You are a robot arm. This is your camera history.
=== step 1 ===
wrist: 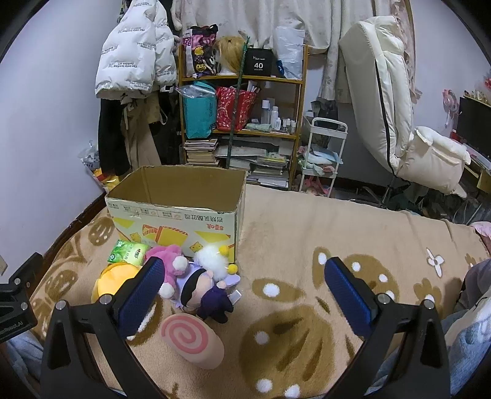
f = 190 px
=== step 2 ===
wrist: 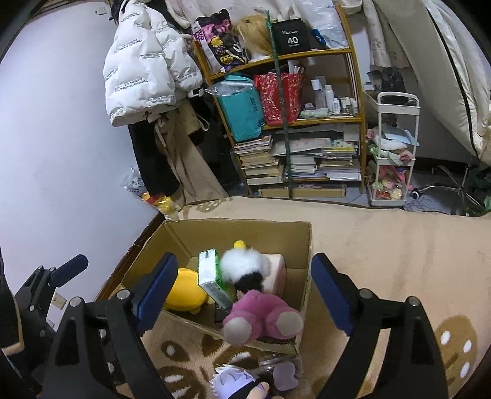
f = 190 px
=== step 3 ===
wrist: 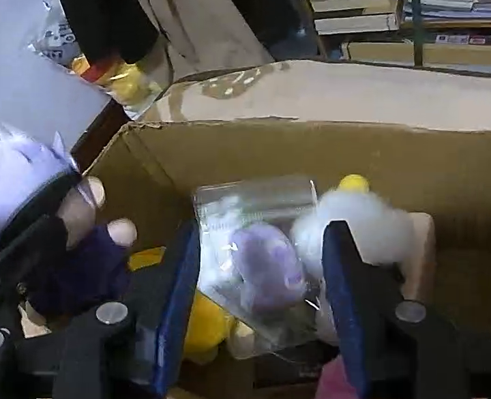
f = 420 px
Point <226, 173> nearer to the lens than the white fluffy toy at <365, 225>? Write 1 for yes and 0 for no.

0

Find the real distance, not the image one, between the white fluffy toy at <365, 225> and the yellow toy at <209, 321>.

0.120 metres.

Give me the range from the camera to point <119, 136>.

0.275 metres.

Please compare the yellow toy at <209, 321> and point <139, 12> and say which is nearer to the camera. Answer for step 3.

The yellow toy at <209, 321>.

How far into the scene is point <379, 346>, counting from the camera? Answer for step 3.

0.073 metres.

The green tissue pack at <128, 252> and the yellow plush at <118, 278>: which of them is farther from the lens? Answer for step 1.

The green tissue pack.

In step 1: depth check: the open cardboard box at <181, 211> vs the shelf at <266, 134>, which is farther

The shelf.

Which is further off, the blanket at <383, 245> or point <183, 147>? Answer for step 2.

Point <183, 147>.

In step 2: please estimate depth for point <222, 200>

0.537 metres.

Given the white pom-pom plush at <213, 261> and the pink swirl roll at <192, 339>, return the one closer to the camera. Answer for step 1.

The pink swirl roll.

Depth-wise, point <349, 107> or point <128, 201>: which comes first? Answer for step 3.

Point <128, 201>.

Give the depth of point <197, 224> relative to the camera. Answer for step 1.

0.278 metres.

